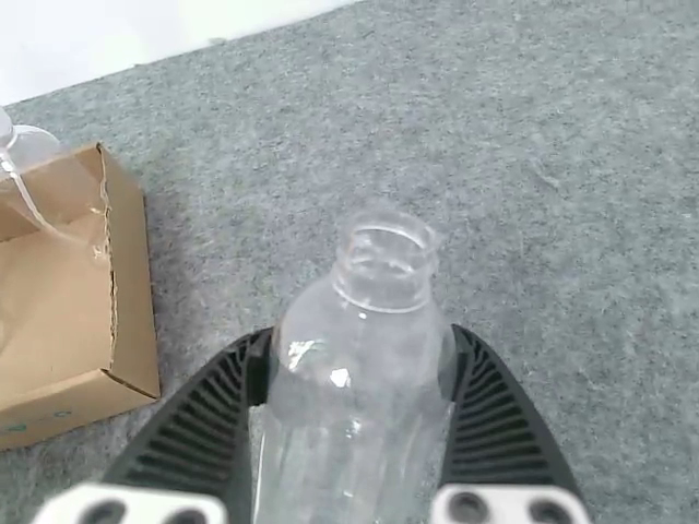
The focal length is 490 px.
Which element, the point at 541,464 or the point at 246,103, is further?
the point at 246,103

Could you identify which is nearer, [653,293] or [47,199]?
[653,293]

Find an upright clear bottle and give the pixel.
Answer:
[367, 349]

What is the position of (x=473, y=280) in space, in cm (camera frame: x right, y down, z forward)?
(6.7, 1.0, 28.9)

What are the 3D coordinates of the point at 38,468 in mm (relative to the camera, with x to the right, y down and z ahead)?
(-175, 112, 268)

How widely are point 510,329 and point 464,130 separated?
0.15m

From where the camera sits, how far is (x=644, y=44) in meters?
0.37

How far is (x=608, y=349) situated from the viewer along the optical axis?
0.840ft

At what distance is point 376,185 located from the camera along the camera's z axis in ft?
1.11

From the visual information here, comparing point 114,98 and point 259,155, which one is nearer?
point 259,155

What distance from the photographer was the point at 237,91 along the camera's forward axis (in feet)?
1.36

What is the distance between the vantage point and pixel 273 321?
294 mm

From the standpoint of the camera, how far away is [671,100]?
0.34m

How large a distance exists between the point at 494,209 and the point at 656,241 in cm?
9.3

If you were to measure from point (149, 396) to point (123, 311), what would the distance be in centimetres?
4.8

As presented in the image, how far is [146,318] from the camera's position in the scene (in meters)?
0.29

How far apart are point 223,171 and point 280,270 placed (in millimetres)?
104

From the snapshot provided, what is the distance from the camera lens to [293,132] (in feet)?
1.24
